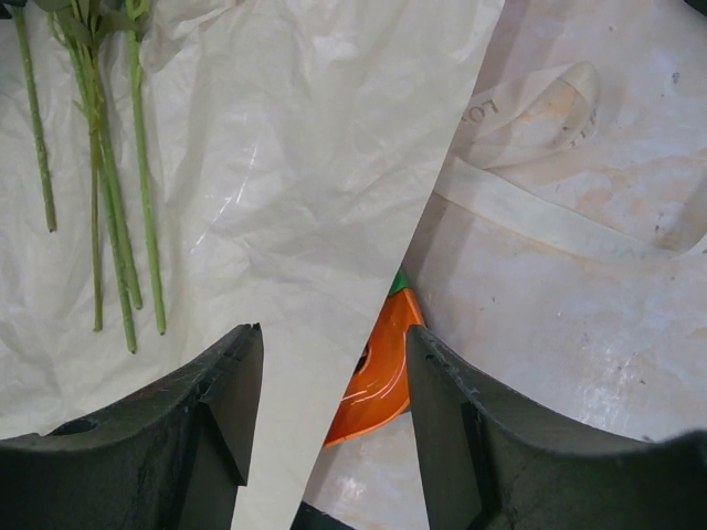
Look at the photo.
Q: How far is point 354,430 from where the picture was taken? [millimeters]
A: 264 millimeters
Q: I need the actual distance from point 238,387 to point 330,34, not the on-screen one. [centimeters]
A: 23.4 centimeters
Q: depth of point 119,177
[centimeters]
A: 34.9 centimeters
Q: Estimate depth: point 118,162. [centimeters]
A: 35.0 centimeters
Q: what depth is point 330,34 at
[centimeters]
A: 27.9 centimeters
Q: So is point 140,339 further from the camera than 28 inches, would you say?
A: No
